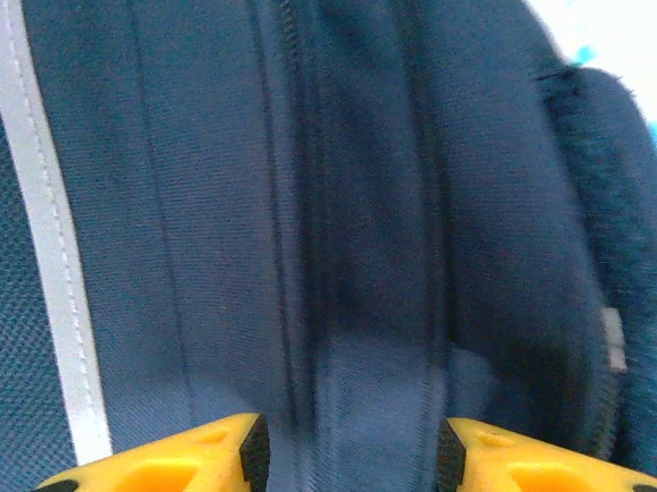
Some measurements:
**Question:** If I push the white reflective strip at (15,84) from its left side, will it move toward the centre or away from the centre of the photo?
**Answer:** toward the centre

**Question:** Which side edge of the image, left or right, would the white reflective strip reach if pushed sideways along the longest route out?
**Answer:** right

